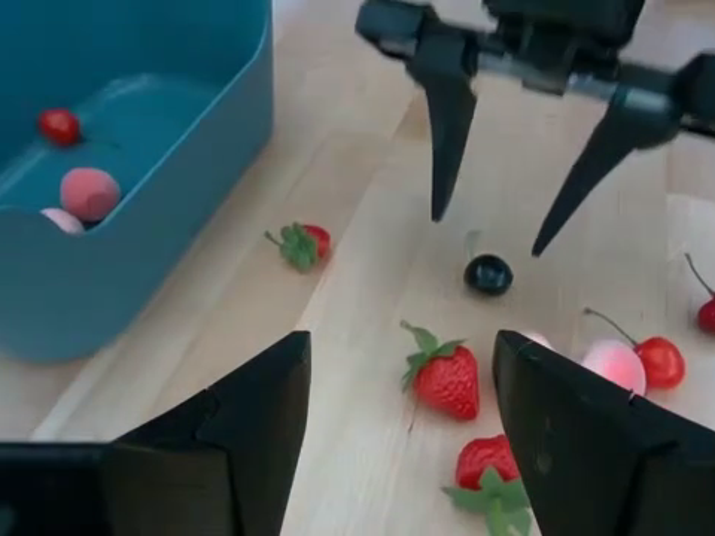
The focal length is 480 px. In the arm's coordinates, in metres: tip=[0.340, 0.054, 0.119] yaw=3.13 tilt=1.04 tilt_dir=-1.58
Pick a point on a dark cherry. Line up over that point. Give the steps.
Dark cherry: at (489, 274)
Going straight down, the gripper lands at: (385, 505)
Error right in the image: about 0.058 m
Error up in the image: about 0.108 m
Image right, in the arm's axes = (cos(yaw), sin(yaw)) = (cos(3.13), sin(3.13)) = (-1.000, 0.012)
Image up, in the arm's axes = (-sin(yaw), cos(yaw)) = (-0.012, -1.000)
Move = error right * image right + error up * image up = 0.058 * (-1.000, 0.012) + 0.108 * (-0.012, -1.000) = (-0.059, -0.107) m
Target = tip + move = (0.340, 0.054) + (-0.059, -0.107) = (0.281, -0.053) m
Distance to move = sqrt((-0.059)^2 + (-0.107)^2) = 0.122 m
Lined up already (within 0.02 m)? 0.122 >= 0.02, so no
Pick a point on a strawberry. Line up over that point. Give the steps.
Strawberry: at (441, 365)
Going straight down, the gripper lands at: (385, 505)
Error right in the image: about 0.025 m
Error up in the image: about 0.051 m
Image right, in the arm's axes = (cos(yaw), sin(yaw)) = (cos(3.13), sin(3.13)) = (-1.000, 0.012)
Image up, in the arm's axes = (-sin(yaw), cos(yaw)) = (-0.012, -1.000)
Move = error right * image right + error up * image up = 0.025 * (-1.000, 0.012) + 0.051 * (-0.012, -1.000) = (-0.026, -0.051) m
Target = tip + move = (0.340, 0.054) + (-0.026, -0.051) = (0.314, 0.003) m
Distance to move = sqrt((-0.026)^2 + (-0.051)^2) = 0.057 m
Lined up already (within 0.02 m)? 0.057 >= 0.02, so no
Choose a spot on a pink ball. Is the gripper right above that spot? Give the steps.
Pink ball: at (611, 359)
Going straight down, the gripper lands at: (385, 505)
Error right in the image: about 0.101 m
Error up in the image: about 0.052 m
Image right, in the arm's axes = (cos(yaw), sin(yaw)) = (cos(3.13), sin(3.13)) = (-1.000, 0.012)
Image up, in the arm's axes = (-sin(yaw), cos(yaw)) = (-0.012, -1.000)
Move = error right * image right + error up * image up = 0.101 * (-1.000, 0.012) + 0.052 * (-0.012, -1.000) = (-0.102, -0.051) m
Target = tip + move = (0.340, 0.054) + (-0.102, -0.051) = (0.238, 0.003) m
Distance to move = sqrt((-0.102)^2 + (-0.051)^2) = 0.114 m
Lined up (within 0.02 m)? 0.114 >= 0.02, so no
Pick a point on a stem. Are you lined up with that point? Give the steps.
Stem: at (587, 311)
Going straight down, the gripper lands at: (385, 505)
Error right in the image: about 0.114 m
Error up in the image: about 0.096 m
Image right, in the arm's axes = (cos(yaw), sin(yaw)) = (cos(3.13), sin(3.13)) = (-1.000, 0.012)
Image up, in the arm's axes = (-sin(yaw), cos(yaw)) = (-0.012, -1.000)
Move = error right * image right + error up * image up = 0.114 * (-1.000, 0.012) + 0.096 * (-0.012, -1.000) = (-0.115, -0.095) m
Target = tip + move = (0.340, 0.054) + (-0.115, -0.095) = (0.225, -0.041) m
Distance to move = sqrt((-0.115)^2 + (-0.095)^2) = 0.149 m
Lined up (within 0.02 m)? 0.149 >= 0.02, so no
